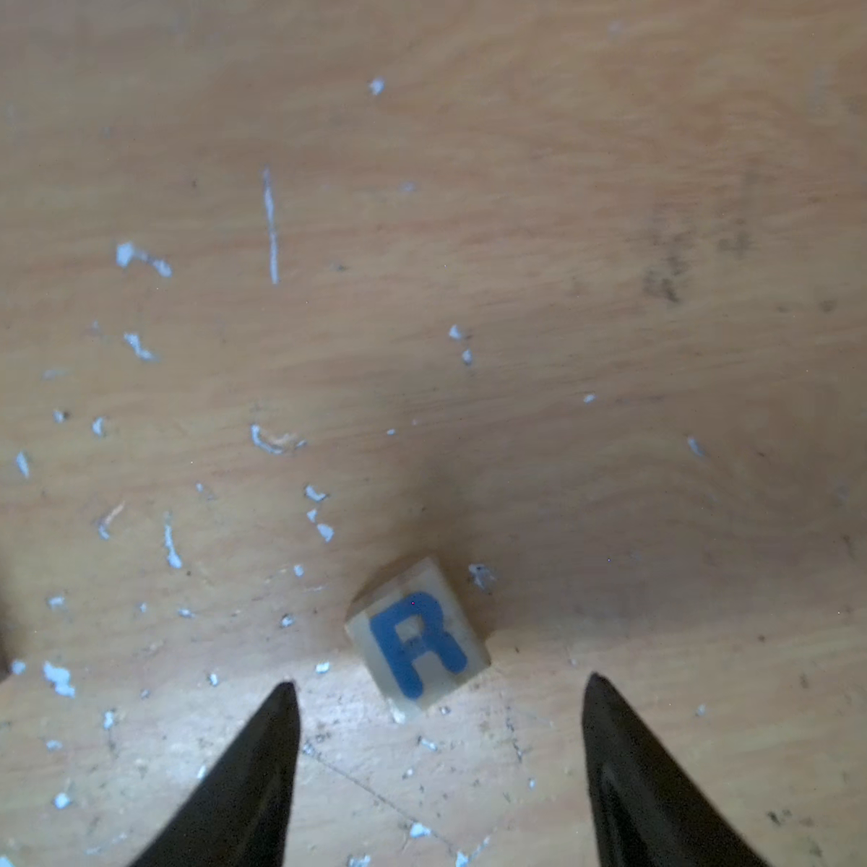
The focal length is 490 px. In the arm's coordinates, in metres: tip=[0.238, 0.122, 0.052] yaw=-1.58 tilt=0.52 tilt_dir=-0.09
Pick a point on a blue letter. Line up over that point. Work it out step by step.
Blue letter: at (400, 652)
Spot straight below the gripper: (418, 646)
Offset right in the picture ≈ -0.004 m
Offset up in the picture ≈ -0.001 m
Picture right, in the arm's axes = (cos(yaw), sin(yaw)) = (cos(-1.58), sin(-1.58)) = (-0.009, -1.000)
Picture up, in the arm's axes = (-sin(yaw), cos(yaw)) = (1.000, -0.009)
Move = offset right · picture right + offset up · picture up = -0.004 · (-0.009, -1.000) + (-0.001) · (1.000, -0.009) = (-0.001, 0.004) m
Goal = tip + move = (0.238, 0.122) + (-0.001, 0.004) = (0.237, 0.126) m
Distance to move = √((-0.001)² + 0.004²) = 0.004 m
Already lined up (within 0.02 m)? 0.004 < 0.02, so yes
